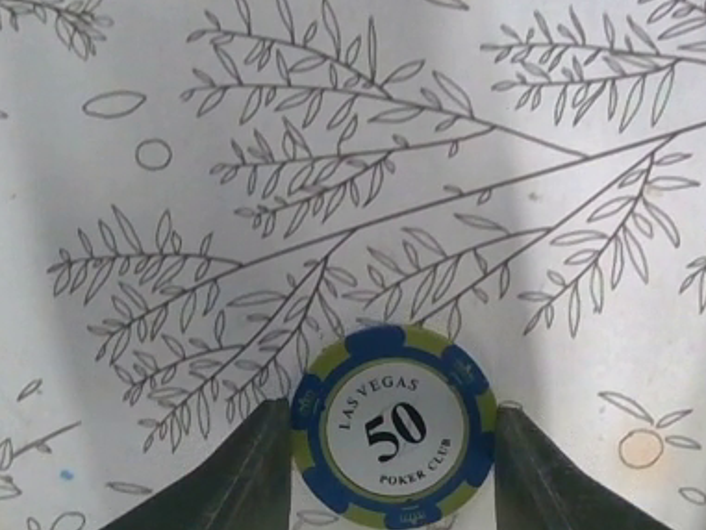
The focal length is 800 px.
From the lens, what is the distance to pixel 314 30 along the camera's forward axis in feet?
0.48

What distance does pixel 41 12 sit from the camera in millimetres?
150

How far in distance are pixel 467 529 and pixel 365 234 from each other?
0.06 metres

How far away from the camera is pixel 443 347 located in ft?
0.48

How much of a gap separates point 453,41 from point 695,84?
0.148 ft

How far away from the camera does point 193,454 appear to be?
15.4 centimetres

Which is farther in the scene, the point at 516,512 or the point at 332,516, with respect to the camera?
the point at 332,516

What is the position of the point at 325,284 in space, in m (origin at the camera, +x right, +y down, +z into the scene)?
(-0.005, 0.004, 0.150)

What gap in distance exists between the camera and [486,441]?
14.9cm

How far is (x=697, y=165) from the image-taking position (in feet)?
0.47

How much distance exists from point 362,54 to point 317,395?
0.06 meters

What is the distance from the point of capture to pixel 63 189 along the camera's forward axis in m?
0.15

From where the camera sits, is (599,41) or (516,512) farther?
(599,41)

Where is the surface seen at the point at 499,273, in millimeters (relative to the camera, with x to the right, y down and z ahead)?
(28, 2, 148)

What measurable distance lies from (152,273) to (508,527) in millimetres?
80

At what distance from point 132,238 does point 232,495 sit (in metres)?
0.07

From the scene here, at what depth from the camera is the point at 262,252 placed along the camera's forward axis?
0.15 meters

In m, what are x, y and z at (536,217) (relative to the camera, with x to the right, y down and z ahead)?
(0.034, -0.009, 0.147)

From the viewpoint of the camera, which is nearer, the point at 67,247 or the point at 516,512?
the point at 516,512

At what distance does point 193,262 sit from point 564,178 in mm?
70

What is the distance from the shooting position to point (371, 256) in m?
0.15
